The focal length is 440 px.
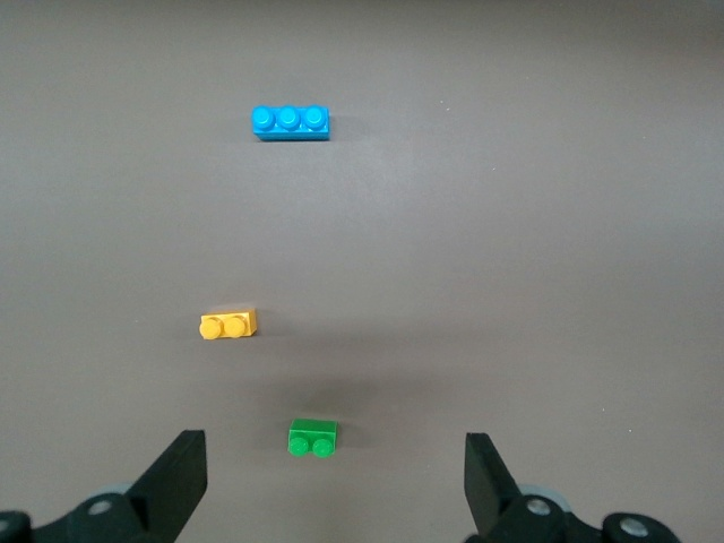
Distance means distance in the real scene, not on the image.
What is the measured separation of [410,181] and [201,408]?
0.43 metres

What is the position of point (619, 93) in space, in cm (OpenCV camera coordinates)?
(34.4, -24.9, 58.9)

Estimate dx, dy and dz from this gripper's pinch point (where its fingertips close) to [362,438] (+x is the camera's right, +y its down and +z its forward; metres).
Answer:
(0.006, 0.172, 0.468)

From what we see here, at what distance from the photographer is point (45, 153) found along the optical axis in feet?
1.89

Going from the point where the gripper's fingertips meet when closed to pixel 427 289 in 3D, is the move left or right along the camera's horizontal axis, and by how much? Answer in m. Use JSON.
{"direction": "right", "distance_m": 0.096}

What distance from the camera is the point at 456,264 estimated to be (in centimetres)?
60.9

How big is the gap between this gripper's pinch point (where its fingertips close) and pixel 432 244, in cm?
46.5

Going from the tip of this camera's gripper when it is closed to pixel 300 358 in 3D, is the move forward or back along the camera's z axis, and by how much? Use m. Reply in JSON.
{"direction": "forward", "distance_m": 0.453}

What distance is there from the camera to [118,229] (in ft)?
1.94

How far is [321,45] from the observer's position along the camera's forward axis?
1.873 feet

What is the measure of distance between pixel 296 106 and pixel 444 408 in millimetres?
465

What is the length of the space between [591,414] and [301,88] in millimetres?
615

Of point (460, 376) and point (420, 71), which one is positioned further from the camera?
point (460, 376)

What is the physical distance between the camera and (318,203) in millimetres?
595

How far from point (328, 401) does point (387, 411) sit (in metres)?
0.09

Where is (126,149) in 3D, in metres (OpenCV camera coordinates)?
(-0.319, -0.169, 0.579)

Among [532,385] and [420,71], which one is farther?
[532,385]

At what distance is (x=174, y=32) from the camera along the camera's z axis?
1.851 ft

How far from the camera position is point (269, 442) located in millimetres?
629

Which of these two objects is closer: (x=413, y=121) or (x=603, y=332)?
(x=413, y=121)

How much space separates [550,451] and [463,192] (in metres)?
0.40

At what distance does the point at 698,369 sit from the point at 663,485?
184 mm

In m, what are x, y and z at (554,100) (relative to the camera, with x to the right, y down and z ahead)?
(0.256, -0.238, 0.588)

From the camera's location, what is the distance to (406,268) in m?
0.61

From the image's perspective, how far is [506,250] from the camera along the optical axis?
23.98 inches
